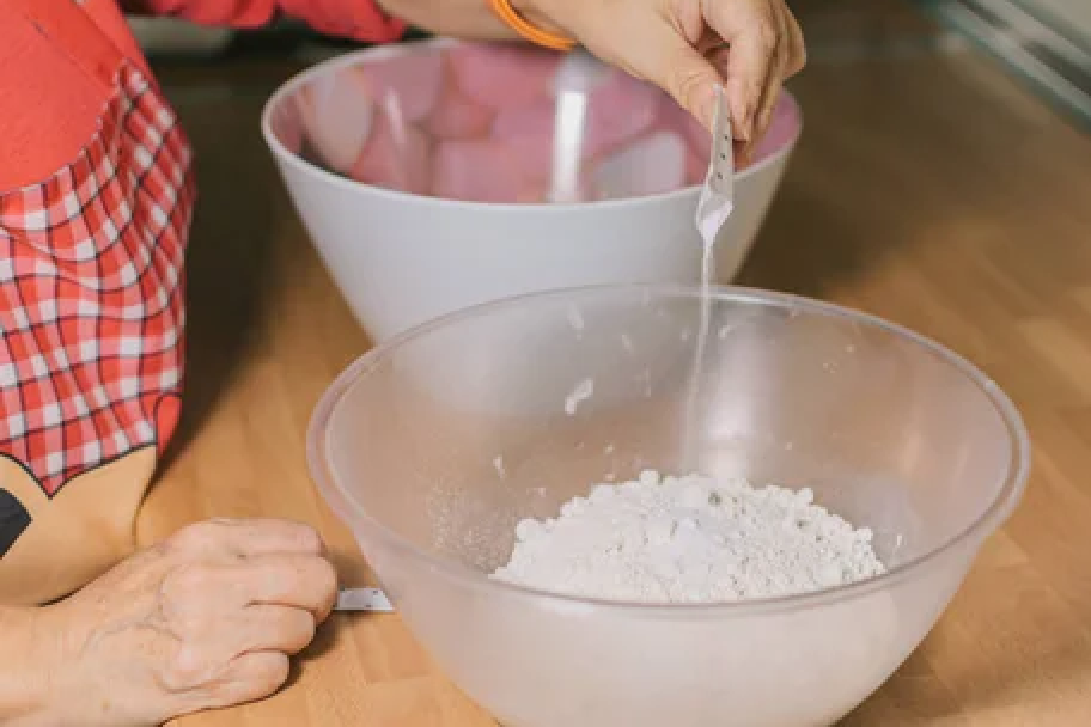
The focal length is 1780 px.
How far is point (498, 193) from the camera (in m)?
0.941
